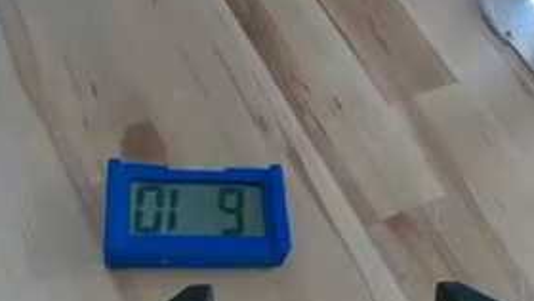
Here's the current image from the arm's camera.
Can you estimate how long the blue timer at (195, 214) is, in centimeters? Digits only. 6.2
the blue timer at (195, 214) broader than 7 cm No.
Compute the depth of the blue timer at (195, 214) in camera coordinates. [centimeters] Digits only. 21.3
